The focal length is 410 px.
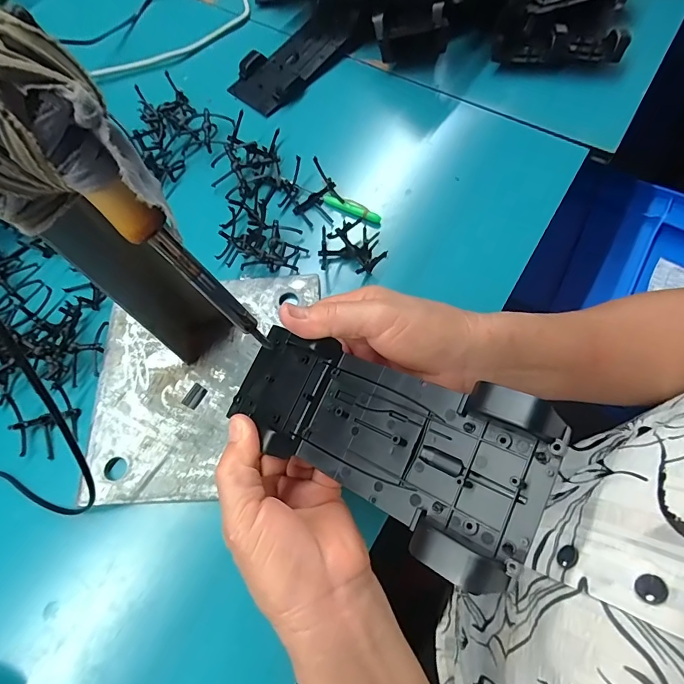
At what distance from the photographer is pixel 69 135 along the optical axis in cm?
16.7

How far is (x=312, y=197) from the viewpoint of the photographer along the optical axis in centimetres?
42.9

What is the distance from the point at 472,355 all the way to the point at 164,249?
7.20 inches

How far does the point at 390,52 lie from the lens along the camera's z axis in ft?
1.56

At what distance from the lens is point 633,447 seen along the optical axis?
9.01 inches

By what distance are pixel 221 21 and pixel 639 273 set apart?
692mm

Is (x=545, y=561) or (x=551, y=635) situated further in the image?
(x=545, y=561)

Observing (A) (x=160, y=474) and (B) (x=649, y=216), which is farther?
(B) (x=649, y=216)

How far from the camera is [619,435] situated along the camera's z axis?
27.5cm

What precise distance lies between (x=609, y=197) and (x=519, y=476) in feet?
1.99

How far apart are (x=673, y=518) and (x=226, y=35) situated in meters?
0.65

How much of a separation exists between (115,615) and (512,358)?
33.6 centimetres

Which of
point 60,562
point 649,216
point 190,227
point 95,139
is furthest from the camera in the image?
point 649,216

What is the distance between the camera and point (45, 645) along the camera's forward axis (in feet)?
0.98

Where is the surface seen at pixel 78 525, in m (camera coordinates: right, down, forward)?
(-0.208, 0.144, 0.326)

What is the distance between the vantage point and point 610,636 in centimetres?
18.4

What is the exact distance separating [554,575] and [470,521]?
0.09 meters

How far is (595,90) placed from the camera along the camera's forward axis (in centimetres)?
49.4

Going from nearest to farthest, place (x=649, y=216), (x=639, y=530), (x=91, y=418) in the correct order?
(x=639, y=530) < (x=91, y=418) < (x=649, y=216)

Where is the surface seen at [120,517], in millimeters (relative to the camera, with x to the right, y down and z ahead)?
(-175, 138, 327)

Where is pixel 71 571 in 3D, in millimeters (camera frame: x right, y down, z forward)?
(-206, 175, 315)

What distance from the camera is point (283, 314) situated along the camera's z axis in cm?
24.3

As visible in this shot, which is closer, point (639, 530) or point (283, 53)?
point (639, 530)
